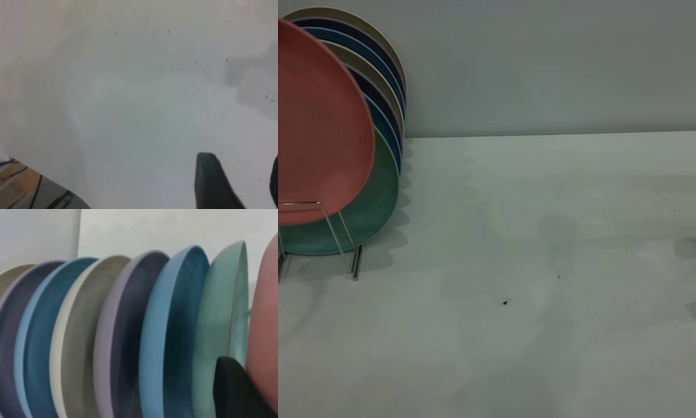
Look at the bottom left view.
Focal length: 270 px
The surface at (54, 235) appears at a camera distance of 494 mm.
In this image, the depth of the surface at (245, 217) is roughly 324 mm.
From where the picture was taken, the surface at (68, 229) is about 499 mm away.
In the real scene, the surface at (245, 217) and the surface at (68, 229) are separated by 317 mm, point to point.
